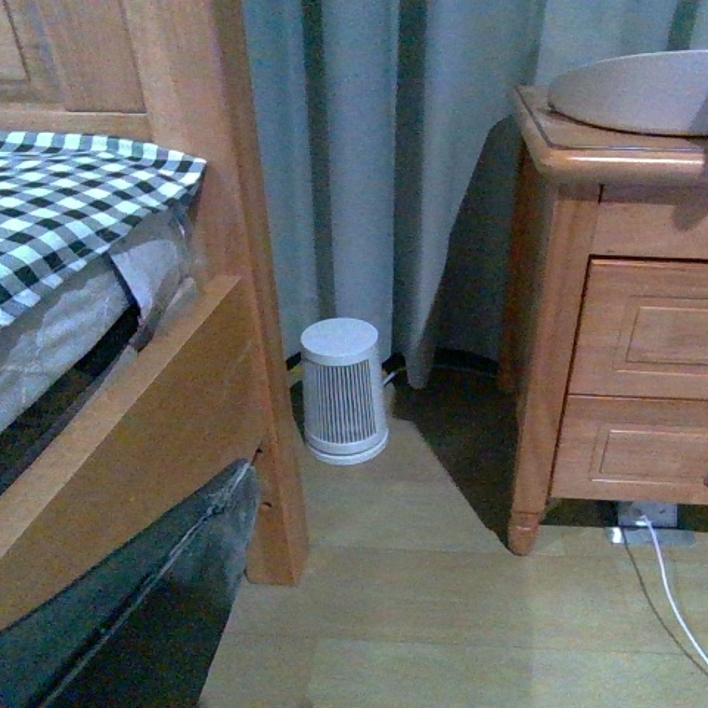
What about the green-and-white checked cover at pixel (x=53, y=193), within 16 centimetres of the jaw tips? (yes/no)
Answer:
no
